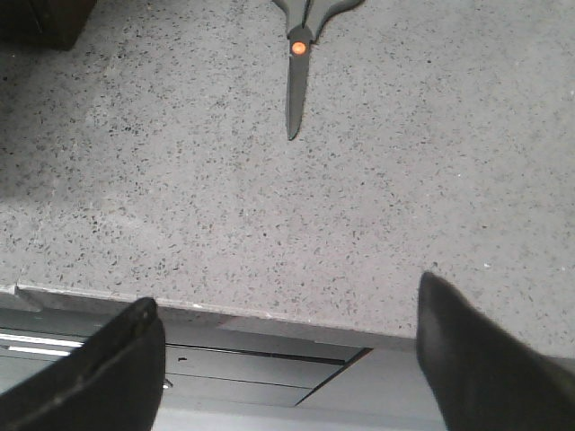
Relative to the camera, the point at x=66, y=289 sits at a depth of 24 centimeters.
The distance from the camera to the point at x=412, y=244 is 27 centimeters.
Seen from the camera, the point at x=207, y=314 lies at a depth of 24 centimeters.
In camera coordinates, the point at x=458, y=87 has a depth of 34 centimeters.
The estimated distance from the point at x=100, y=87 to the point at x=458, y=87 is 26 centimeters.
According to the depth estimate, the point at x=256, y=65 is 33 centimeters from the camera.
